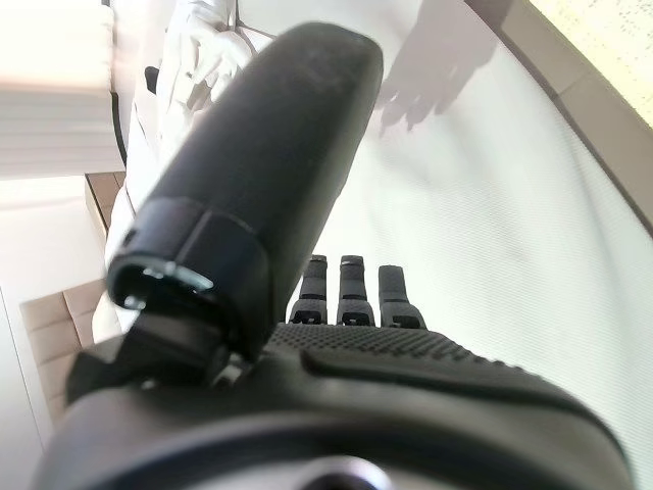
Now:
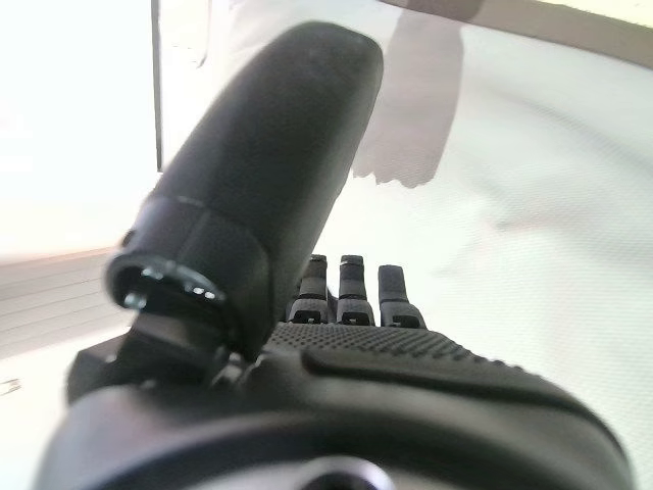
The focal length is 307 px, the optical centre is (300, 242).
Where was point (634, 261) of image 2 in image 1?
[409, 175]
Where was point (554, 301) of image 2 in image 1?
[360, 193]
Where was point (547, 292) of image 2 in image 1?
[359, 186]
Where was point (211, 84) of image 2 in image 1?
out of view
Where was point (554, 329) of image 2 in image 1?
[355, 210]
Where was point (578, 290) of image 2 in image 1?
[374, 187]
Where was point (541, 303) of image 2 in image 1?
[354, 193]
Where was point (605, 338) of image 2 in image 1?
[377, 219]
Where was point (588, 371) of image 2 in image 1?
[364, 237]
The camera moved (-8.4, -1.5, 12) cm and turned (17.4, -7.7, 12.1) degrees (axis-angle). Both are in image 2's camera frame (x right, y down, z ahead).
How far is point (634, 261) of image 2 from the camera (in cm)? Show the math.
Match in image 1: (409, 175)
Lens distortion: small
Without the rotation = (409, 175) rotated by (-17.4, 7.7, -12.1) degrees = (446, 241)
Parallax in x = 446 - 634 = -188 px
Pixels from centre = 446 - 300 = 146 px
Depth = (focal length · move right - pixels from centre · move ahead) / parallax = (307 · (-8.4) - 146 · 12) / (-188) = (-2578.8 - 1752) / (-188) = -4330.8 / (-188) = 23.0 cm
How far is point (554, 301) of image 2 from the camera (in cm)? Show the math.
Match in image 1: (360, 193)
Lens distortion: small
Without the rotation = (360, 193) rotated by (-17.4, 7.7, -12.1) degrees = (401, 270)
Parallax in x = 401 - 554 = -153 px
Pixels from centre = 401 - 300 = 101 px
Depth = (focal length · move right - pixels from centre · move ahead) / parallax = (307 · (-8.4) - 101 · 12) / (-153) = (-2578.8 - 1212) / (-153) = -3790.8 / (-153) = 24.8 cm
